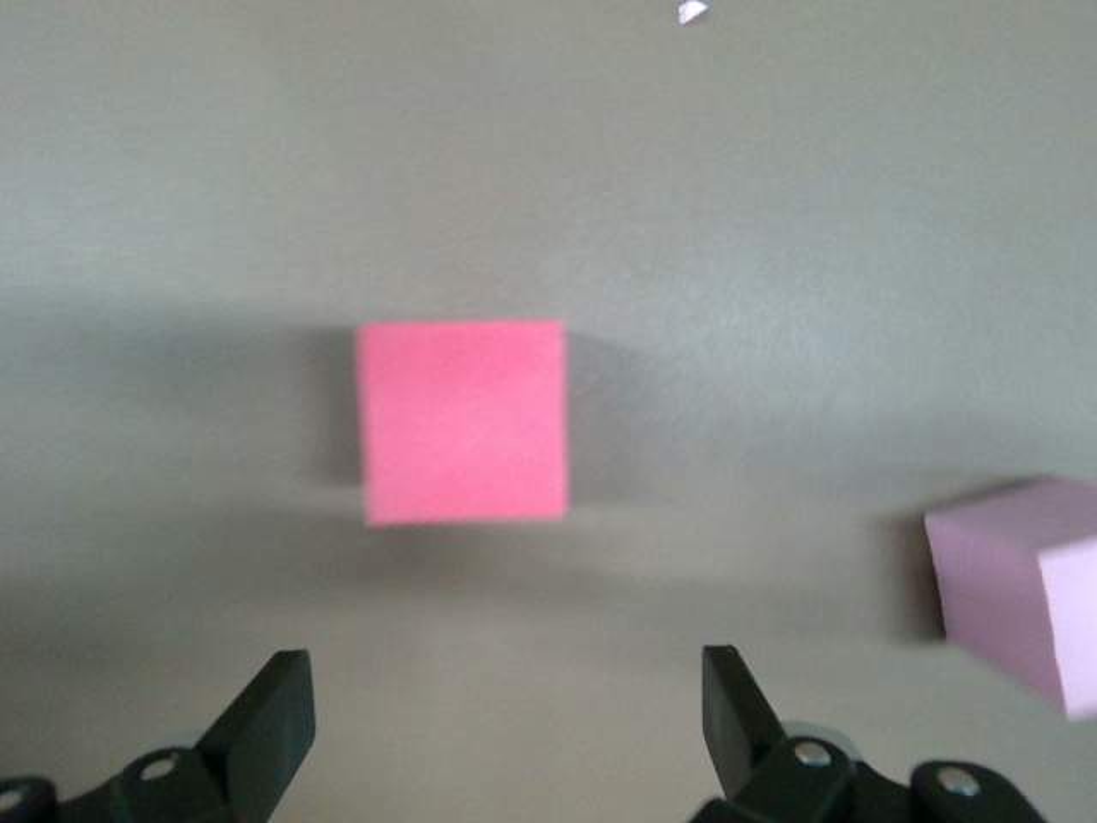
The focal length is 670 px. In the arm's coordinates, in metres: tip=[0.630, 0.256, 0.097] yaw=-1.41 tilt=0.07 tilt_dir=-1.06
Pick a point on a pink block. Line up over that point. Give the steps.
Pink block: at (463, 402)
Where the gripper would land: (506, 543)
Gap right in the picture ≈ -0.012 m
Gap up in the picture ≈ 0.060 m
Picture right, in the arm's axes = (cos(yaw), sin(yaw)) = (cos(-1.41), sin(-1.41)) = (0.160, -0.987)
Picture up, in the arm's axes = (-sin(yaw), cos(yaw)) = (0.987, 0.160)
Move = gap right × picture right + gap up × picture up = -0.012 × (0.160, -0.987) + 0.060 × (0.987, 0.160) = (0.057, 0.021) m
Goal = tip + move = (0.630, 0.256) + (0.057, 0.021) = (0.687, 0.277) m
Distance to move = √(0.057² + 0.021²) = 0.061 m
Lined up before moving (within 0.02 m)? 0.061 ≥ 0.02, so no
